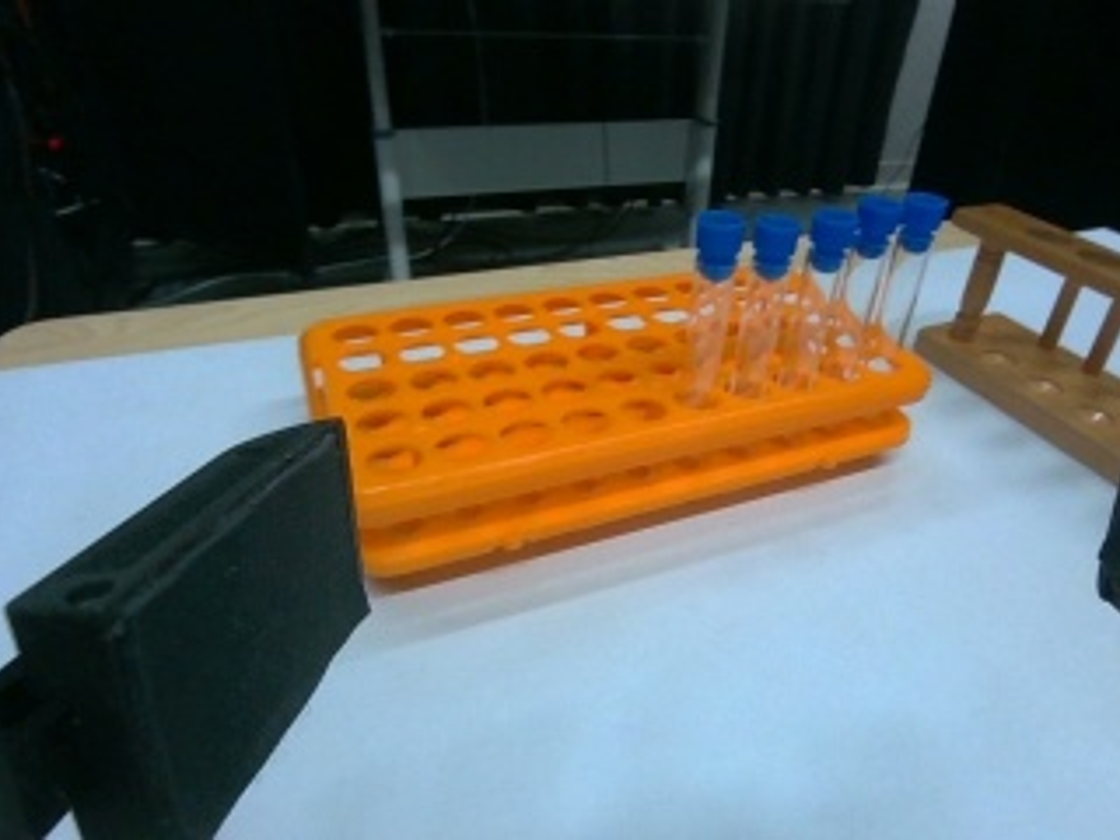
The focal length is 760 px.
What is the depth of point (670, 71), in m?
2.177
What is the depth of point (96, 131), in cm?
169.0
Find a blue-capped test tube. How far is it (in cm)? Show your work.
Position in the image: (834, 222)
Endpoints: (791, 388), (836, 208)
Apparent span = √((836 - 791)² + (388 - 208)²) = 186 px
True span ≈ 7.2 cm
Distance from the camera = focal length · true span / apparent span = 760 · 7.2 / 186 = 29.4 cm
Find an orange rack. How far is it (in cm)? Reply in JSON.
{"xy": [530, 439], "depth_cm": 26.7}
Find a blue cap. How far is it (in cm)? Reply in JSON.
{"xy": [778, 232], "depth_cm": 26.2}
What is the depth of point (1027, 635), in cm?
27.0
